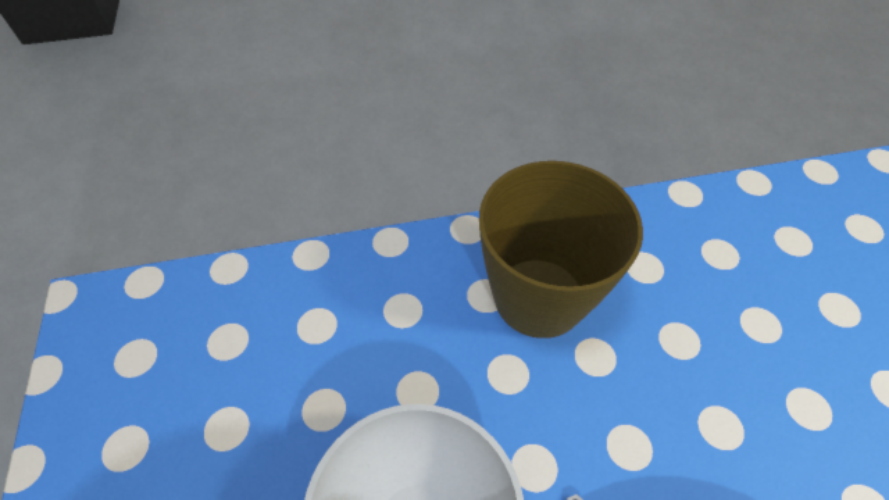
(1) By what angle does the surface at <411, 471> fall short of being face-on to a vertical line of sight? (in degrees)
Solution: 37
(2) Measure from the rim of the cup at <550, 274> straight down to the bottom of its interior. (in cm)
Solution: 8.5
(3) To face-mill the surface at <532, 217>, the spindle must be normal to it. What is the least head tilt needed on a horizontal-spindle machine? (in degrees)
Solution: 10
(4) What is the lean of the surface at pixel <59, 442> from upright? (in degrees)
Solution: 90
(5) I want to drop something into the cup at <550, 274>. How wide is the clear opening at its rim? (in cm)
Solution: 8.6
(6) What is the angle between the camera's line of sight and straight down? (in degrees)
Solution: 34
